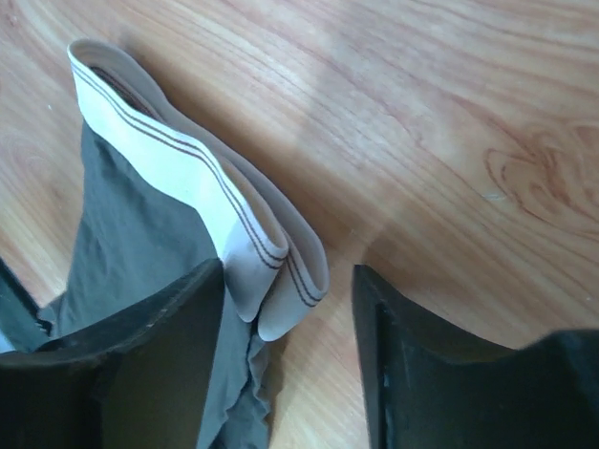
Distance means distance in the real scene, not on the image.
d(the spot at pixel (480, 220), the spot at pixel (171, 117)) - 12.5cm
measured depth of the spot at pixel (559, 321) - 11.6cm
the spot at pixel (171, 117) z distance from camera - 16.9cm
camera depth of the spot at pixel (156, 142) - 16.1cm
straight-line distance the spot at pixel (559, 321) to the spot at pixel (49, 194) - 31.5cm
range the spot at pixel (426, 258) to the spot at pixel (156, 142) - 11.0cm
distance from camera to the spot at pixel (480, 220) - 11.9cm
